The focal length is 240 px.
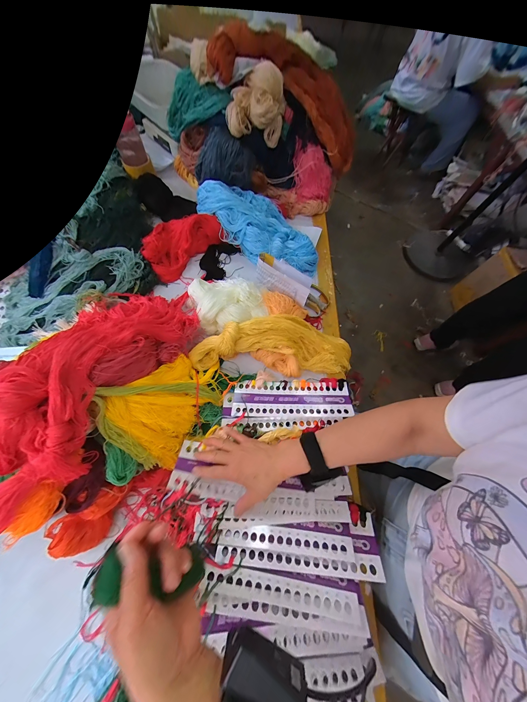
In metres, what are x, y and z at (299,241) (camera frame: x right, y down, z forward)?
(0.102, -0.312, 0.669)

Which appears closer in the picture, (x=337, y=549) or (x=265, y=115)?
(x=337, y=549)

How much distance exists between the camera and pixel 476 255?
187.8cm

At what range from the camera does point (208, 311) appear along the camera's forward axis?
52.5 centimetres

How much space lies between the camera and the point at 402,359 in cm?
136.0

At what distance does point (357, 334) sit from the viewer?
1.41 m

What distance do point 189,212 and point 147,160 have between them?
20.1 cm

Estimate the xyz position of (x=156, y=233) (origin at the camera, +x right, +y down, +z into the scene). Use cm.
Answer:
(-29.3, -32.2, 64.6)

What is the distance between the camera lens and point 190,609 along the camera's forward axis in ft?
0.72

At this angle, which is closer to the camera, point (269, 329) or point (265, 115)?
point (269, 329)

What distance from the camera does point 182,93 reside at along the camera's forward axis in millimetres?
664

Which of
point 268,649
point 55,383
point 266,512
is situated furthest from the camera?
point 266,512

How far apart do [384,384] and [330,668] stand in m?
1.10

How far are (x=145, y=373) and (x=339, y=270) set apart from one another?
4.983ft

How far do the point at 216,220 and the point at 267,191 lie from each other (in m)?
0.25

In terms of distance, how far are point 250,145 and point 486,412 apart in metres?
0.81

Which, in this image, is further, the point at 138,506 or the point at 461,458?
the point at 138,506

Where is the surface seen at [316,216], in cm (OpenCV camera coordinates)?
(17.9, -45.4, 79.6)

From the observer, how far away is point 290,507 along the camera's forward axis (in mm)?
387

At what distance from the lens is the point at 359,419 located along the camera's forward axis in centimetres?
35.9

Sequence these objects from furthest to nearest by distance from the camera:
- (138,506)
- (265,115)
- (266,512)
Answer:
(265,115) > (138,506) > (266,512)

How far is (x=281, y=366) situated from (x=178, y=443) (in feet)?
0.88

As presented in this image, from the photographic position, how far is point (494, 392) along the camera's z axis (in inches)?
9.44
